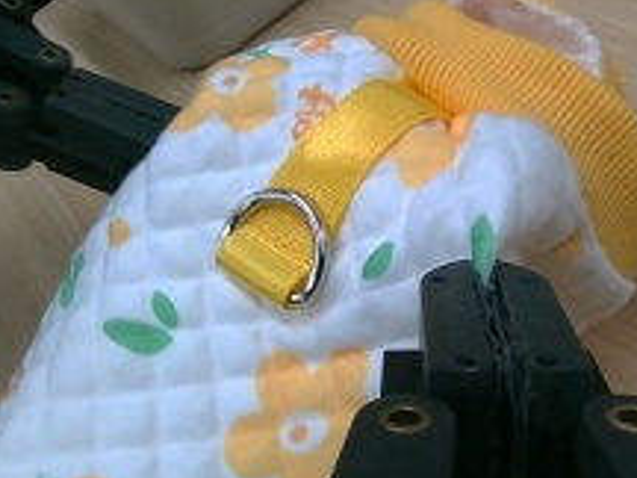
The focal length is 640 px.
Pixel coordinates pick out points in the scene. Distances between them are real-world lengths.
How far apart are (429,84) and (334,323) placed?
0.052 metres

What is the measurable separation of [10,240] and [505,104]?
10.73 inches

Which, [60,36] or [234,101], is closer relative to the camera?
[234,101]

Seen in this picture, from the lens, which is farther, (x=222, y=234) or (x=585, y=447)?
(x=222, y=234)

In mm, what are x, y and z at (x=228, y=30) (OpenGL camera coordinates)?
(-42, 102, -332)

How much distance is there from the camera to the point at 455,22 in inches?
5.25

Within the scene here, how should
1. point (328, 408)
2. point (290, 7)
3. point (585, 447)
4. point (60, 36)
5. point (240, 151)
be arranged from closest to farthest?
point (585, 447)
point (328, 408)
point (240, 151)
point (290, 7)
point (60, 36)

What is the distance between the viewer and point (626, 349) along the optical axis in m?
0.160

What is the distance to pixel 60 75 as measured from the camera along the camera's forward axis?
0.597 ft

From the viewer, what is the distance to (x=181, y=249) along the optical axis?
0.392 ft

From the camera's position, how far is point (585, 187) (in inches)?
4.71

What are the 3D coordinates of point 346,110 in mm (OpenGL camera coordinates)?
(5, 22, -110)

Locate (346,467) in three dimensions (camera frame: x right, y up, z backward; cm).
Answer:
(0.3, -2.2, -6.1)

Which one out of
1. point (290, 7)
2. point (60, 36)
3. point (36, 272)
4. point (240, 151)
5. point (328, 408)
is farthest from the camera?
point (60, 36)

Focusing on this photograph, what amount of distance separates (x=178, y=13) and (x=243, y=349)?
23.8 centimetres

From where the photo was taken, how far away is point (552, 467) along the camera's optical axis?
0.070 metres

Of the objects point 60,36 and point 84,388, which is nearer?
point 84,388

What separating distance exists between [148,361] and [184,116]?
0.158 ft

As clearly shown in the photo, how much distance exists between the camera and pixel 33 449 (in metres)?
0.120

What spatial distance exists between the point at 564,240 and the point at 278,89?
64mm

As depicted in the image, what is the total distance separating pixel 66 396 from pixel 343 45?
0.086 m

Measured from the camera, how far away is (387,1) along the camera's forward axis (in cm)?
31.5

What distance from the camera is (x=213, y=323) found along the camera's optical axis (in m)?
0.127
